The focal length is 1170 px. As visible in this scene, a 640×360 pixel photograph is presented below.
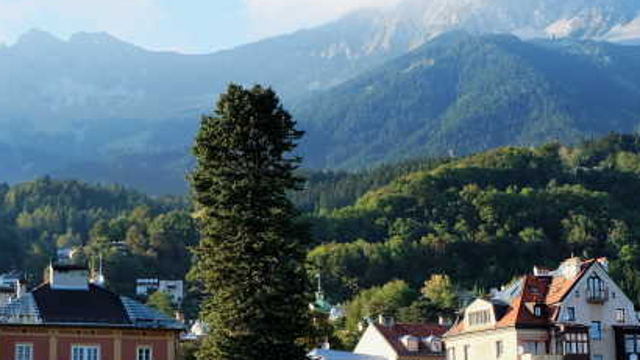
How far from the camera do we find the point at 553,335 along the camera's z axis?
2593 inches

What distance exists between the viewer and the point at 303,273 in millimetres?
51907

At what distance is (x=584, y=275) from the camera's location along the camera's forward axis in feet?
220

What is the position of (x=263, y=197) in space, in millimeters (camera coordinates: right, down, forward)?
(-2547, 799, 52437)

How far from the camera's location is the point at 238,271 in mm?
51230

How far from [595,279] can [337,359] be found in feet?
56.7

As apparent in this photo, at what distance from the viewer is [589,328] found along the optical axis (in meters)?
66.3

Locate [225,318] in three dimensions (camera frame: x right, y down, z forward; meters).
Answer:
(-4.11, 6.06, 50.68)

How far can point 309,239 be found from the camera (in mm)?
53862

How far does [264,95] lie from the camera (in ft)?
178

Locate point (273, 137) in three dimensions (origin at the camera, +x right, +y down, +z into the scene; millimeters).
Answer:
(-2080, -1866, 53198)

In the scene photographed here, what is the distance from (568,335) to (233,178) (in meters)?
23.8

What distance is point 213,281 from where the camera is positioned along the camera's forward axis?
51524 mm

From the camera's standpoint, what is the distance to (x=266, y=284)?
51018 millimetres
